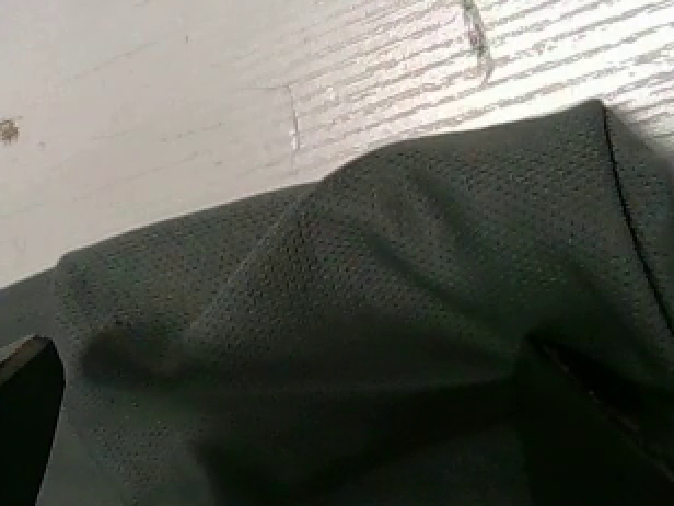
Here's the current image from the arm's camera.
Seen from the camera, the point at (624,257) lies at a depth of 12.9 centimeters.
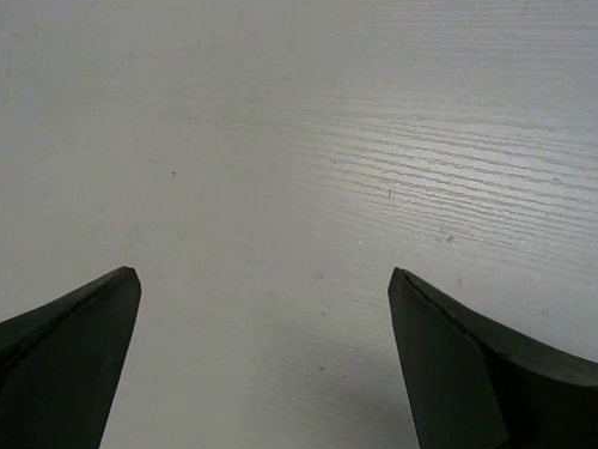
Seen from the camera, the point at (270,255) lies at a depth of 28.7 centimeters.
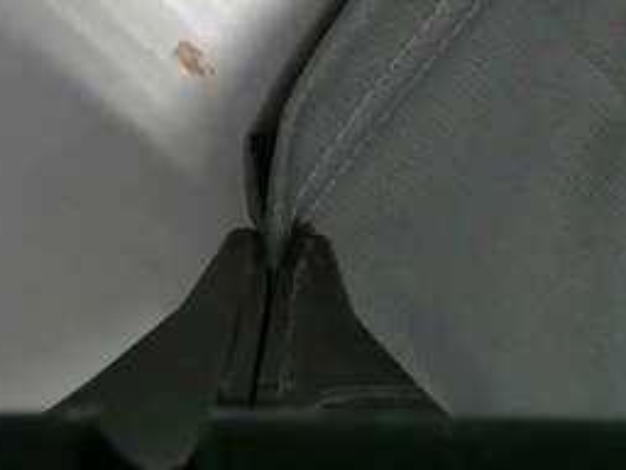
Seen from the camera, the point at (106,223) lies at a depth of 15.2 centimeters.
